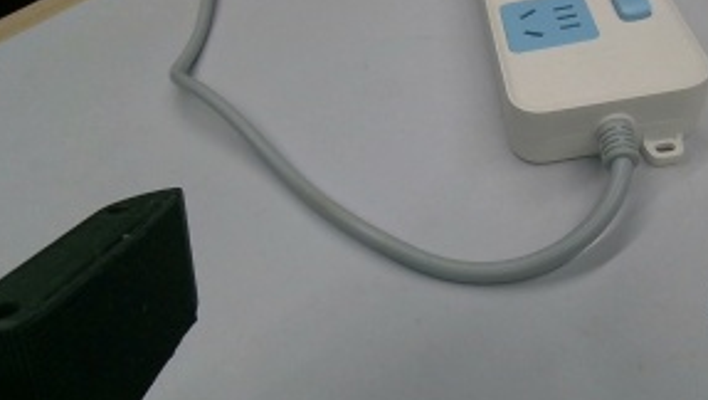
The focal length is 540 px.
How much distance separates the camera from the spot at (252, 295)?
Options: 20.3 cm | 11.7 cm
20.3 cm
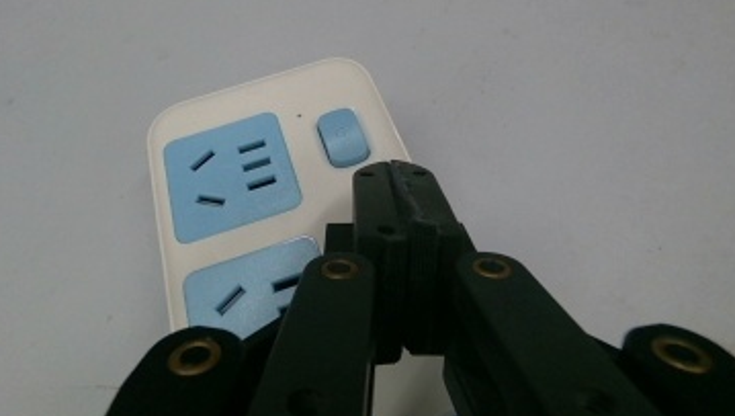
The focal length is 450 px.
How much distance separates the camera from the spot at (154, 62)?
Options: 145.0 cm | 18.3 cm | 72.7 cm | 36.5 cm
18.3 cm
